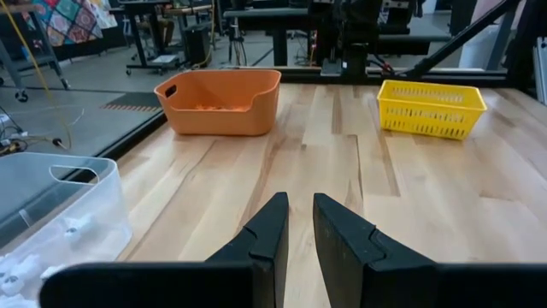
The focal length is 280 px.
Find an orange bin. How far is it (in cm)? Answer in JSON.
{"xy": [217, 102], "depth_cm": 56.9}
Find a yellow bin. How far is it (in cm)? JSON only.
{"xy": [432, 109], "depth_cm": 41.6}
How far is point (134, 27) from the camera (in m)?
4.01
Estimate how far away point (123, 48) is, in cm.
554.3
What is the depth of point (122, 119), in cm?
273.8
